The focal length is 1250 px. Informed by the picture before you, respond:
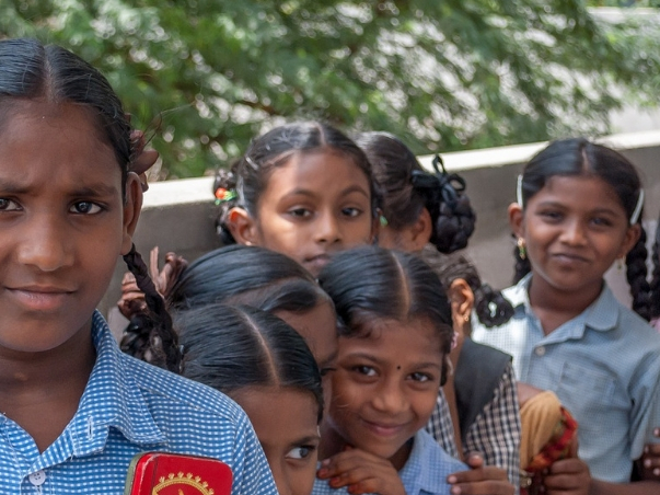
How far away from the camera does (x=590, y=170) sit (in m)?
3.07

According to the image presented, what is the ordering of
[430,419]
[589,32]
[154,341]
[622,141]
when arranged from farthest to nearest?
[589,32], [622,141], [430,419], [154,341]

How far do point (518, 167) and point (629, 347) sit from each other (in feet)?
4.09

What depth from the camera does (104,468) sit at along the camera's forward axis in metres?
1.37

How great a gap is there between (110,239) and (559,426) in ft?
4.80

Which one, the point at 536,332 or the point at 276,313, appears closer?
the point at 276,313

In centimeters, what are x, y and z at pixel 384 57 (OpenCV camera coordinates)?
(31, -109, 720)

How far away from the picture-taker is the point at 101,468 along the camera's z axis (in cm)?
137

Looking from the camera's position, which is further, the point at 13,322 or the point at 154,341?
the point at 154,341

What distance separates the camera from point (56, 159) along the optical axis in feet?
4.41

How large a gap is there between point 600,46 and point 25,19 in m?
3.35

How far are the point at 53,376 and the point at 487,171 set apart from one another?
8.74ft

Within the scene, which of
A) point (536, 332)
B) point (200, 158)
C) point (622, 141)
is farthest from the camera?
point (200, 158)

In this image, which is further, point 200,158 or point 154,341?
point 200,158

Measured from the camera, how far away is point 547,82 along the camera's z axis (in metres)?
7.31

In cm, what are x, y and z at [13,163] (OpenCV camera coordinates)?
(-34, -9, 133)

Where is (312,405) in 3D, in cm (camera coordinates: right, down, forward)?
(-3, 24, 192)

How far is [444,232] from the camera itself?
3.23 meters

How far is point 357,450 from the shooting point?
2.17 meters

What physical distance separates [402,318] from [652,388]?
859mm

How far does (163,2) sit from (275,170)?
136 inches

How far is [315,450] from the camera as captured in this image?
1.94m

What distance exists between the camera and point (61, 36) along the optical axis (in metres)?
5.47
